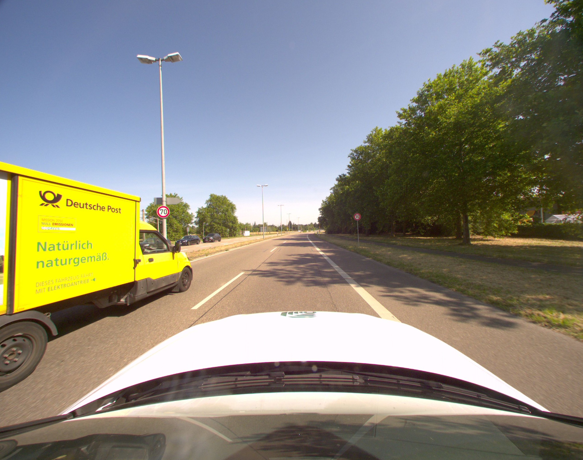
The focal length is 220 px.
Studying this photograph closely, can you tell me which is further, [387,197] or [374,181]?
[374,181]

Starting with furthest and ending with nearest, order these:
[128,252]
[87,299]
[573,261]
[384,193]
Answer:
1. [384,193]
2. [573,261]
3. [128,252]
4. [87,299]

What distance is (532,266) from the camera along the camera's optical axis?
8.54 metres

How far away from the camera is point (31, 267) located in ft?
7.77

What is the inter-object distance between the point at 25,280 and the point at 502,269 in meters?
11.2

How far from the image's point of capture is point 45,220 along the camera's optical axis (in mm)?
2499

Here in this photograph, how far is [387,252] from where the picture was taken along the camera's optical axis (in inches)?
557

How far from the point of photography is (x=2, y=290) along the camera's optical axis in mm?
2125

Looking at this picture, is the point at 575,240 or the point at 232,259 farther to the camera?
the point at 575,240

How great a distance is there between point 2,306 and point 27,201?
106 cm

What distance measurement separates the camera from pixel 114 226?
12.3ft

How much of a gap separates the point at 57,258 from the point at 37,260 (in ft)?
0.66

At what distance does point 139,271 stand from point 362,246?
18.1 metres

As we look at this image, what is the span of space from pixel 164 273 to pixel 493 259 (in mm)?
13813

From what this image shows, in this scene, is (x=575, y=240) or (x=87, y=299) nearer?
(x=87, y=299)

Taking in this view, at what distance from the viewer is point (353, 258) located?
11933 millimetres

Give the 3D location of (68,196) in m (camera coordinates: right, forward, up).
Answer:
(-2.86, 2.75, 0.40)

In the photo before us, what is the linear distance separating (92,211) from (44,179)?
2.16 ft

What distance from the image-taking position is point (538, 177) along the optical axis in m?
15.7

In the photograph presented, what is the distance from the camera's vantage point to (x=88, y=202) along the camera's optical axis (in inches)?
118

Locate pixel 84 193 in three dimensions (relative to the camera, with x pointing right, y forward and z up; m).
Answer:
(-2.85, 2.95, 0.47)

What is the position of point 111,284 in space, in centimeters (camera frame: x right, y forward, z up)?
(-292, 345, -87)

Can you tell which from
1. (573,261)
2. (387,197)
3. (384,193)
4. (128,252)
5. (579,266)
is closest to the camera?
(128,252)
